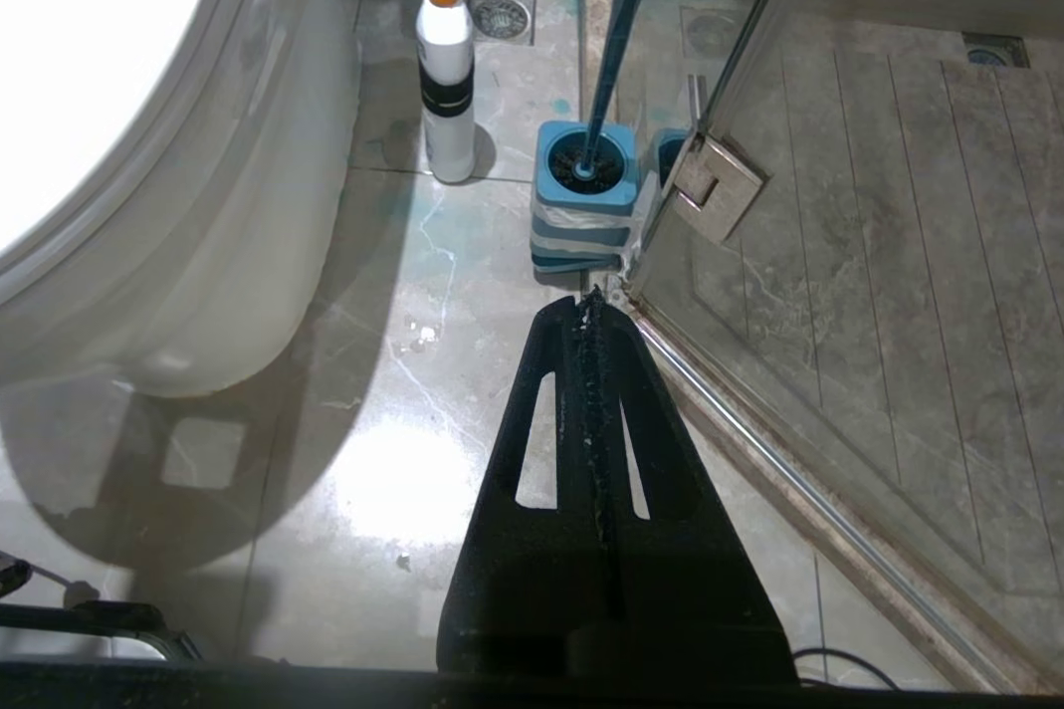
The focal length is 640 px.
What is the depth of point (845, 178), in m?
0.42
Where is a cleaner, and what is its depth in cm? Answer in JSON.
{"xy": [447, 55], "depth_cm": 62.9}
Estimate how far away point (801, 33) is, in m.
0.37
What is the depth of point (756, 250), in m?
0.51
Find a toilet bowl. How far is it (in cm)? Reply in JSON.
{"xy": [114, 129], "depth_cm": 31.9}
